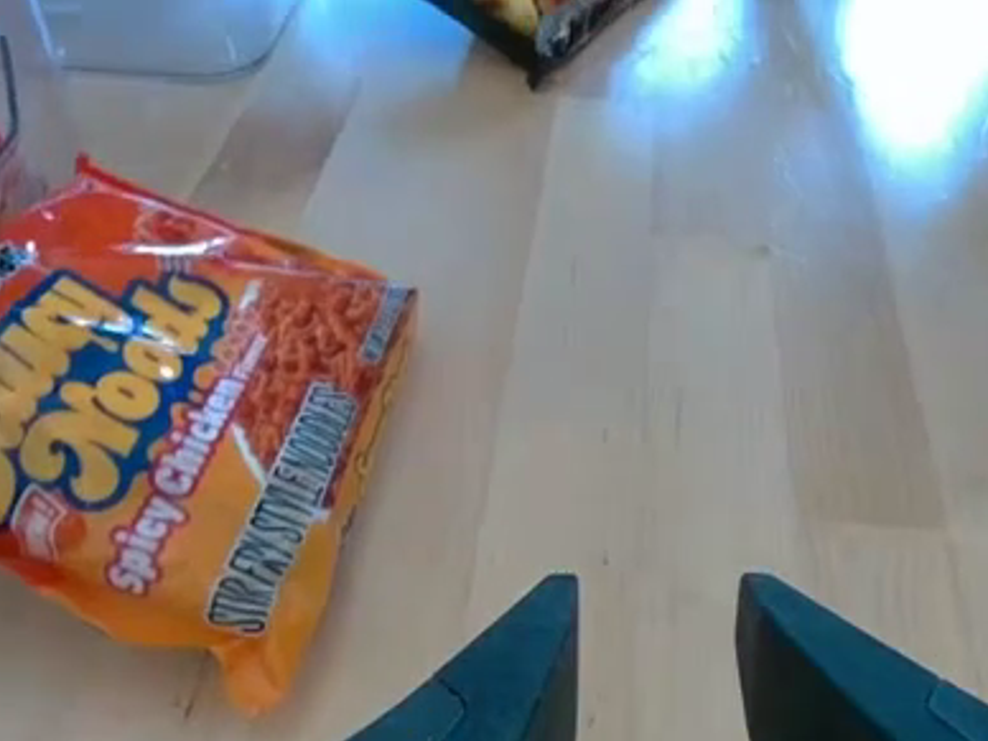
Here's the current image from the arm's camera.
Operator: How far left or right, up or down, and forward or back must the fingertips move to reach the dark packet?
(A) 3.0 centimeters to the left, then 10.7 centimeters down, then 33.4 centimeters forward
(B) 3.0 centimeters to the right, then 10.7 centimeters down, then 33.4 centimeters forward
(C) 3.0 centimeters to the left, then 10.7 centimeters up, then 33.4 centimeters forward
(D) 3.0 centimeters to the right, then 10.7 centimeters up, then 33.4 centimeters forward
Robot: (C)
